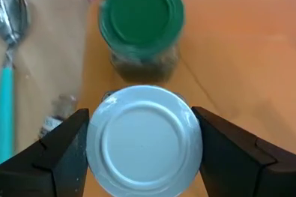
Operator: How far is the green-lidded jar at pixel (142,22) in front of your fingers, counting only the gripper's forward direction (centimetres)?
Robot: Something like 2.9 cm.
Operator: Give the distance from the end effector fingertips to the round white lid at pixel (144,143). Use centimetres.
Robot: Roughly 2.0 cm.
